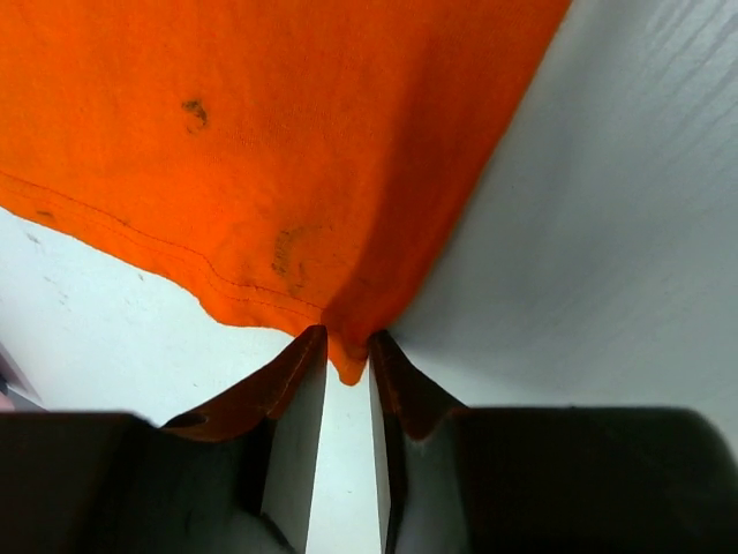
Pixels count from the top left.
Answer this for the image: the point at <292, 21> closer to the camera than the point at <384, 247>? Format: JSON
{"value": true}

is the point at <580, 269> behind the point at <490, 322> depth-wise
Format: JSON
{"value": false}

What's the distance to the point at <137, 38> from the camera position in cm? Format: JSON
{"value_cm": 10.7}

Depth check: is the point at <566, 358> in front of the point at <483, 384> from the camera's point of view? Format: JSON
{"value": true}

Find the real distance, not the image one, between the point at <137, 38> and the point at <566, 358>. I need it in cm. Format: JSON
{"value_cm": 13.6}

